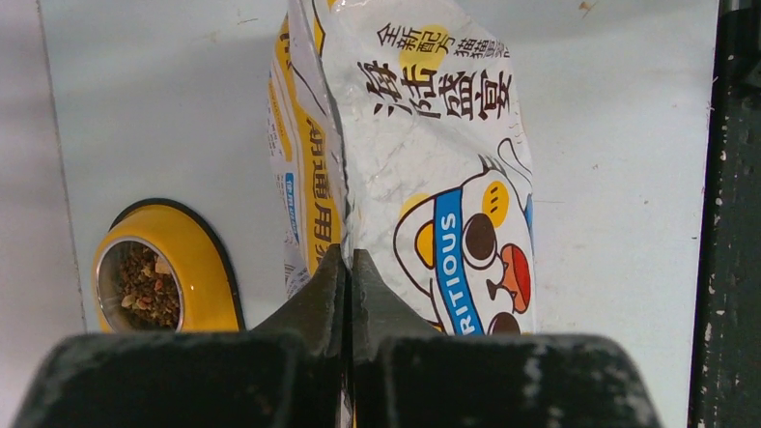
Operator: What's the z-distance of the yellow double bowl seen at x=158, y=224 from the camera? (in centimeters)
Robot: approximately 47.1 cm
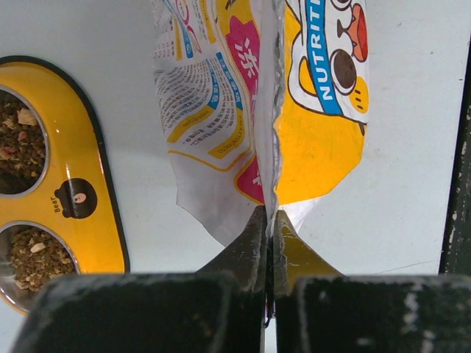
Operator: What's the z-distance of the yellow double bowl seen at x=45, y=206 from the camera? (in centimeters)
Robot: approximately 39.0 cm
